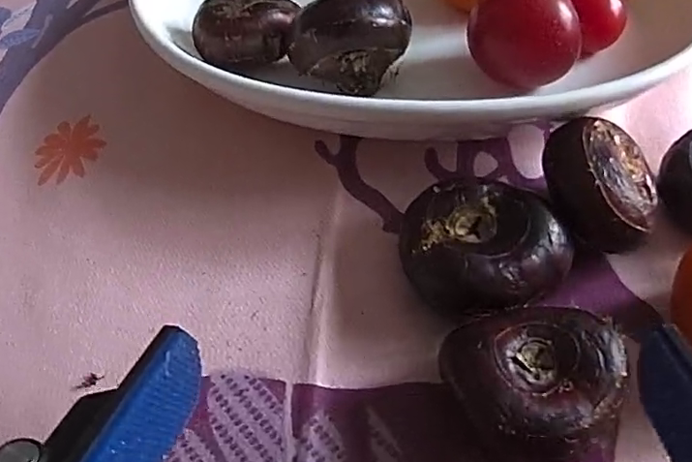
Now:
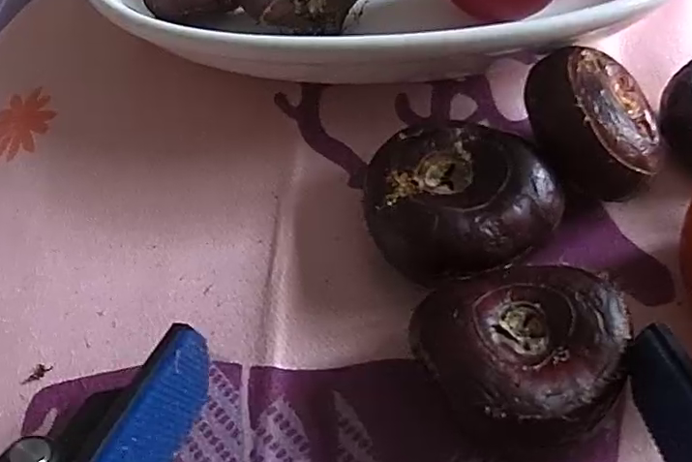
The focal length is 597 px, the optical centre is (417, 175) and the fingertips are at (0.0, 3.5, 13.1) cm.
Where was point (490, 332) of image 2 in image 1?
[508, 362]
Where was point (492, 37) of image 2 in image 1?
[517, 107]
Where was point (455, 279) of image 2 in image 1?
[479, 316]
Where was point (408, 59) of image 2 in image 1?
[440, 122]
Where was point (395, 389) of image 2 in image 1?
[423, 408]
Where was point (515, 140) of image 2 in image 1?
[532, 197]
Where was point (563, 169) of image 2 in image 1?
[573, 225]
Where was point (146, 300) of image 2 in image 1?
[196, 321]
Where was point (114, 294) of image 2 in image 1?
[165, 314]
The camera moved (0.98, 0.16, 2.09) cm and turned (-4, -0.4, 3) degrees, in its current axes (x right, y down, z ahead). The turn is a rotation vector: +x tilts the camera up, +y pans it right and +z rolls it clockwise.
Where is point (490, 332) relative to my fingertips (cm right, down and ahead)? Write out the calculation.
In image 1: (508, 362)
Lens distortion: too large to triangulate
Depth by eye ≈ 11.1 cm
Right of the camera = (x - centre x) · depth / focal length = (490 - 417) · 11.1 / 597 = 1.4 cm
Down from the camera = (y - centre y) · depth / focal length = (332 - 175) · 11.1 / 597 = 2.9 cm
Offset = (right, down, depth) - fingertips = (1.4, 2.9, 11.1) - (0.0, 3.5, 13.1) = (1.4, -0.6, -2.0) cm
Between the fingers? yes
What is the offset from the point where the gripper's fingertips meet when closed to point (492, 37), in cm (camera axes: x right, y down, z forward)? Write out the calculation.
In image 1: (517, 107)
Lens distortion: small
Corrected for the turn = (517, 107) rotated by (4, 0.4, -3) degrees = (518, 59)
Parallax in x = 518 - 492 = 26 px
Pixels from centre = 518 - 417 = 101 px
Depth = (focal length · move right - pixels from centre · move ahead) / parallax = (597 · 0.98 - 101 · 2.09) / 26 = (585.06 - 211.09) / 26 = 373.97 / 26 = 14.4 cm
Right of the camera = (x - centre x) · depth / focal length = (492 - 417) · 14.4 / 597 = 1.8 cm
Down from the camera = (y - centre y) · depth / focal length = (37 - 175) · 14.4 / 597 = -3.3 cm
Offset = (right, down, depth) - fingertips = (1.8, -3.3, 14.4) - (0.0, 3.5, 13.1) = (1.8, -6.8, 1.3) cm
Between the fingers? no
